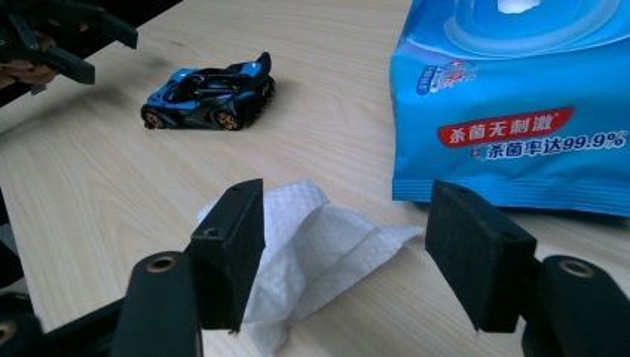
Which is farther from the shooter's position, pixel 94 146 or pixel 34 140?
pixel 34 140

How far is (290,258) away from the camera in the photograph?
12.3cm

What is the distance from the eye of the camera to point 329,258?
0.157m

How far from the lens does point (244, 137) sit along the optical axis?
0.267 meters

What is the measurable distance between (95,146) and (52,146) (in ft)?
0.239

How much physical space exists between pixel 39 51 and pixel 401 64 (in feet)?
1.101

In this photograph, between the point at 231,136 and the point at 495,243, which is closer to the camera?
the point at 495,243

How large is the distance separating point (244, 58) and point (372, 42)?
14.7 centimetres

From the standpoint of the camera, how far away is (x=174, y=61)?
0.421m

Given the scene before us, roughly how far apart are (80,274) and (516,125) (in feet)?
0.890

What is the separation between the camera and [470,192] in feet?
0.290

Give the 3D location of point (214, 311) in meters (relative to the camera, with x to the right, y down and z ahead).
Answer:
(-0.023, 0.030, 0.073)

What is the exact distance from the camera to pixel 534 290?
64 mm

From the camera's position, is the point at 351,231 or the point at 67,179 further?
the point at 67,179

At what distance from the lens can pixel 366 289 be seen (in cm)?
15.8

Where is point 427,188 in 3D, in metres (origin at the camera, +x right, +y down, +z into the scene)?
(0.055, 0.005, 0.157)

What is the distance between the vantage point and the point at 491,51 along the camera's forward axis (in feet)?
0.546
